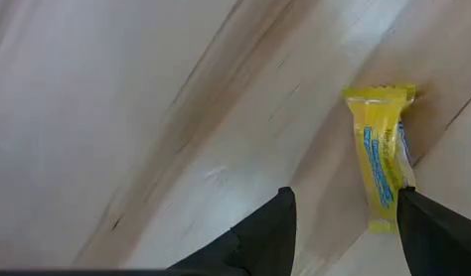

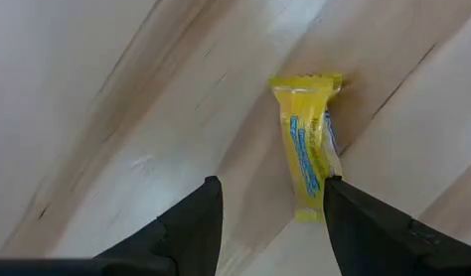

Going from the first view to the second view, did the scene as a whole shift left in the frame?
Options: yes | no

yes

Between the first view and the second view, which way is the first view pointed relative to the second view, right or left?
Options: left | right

left

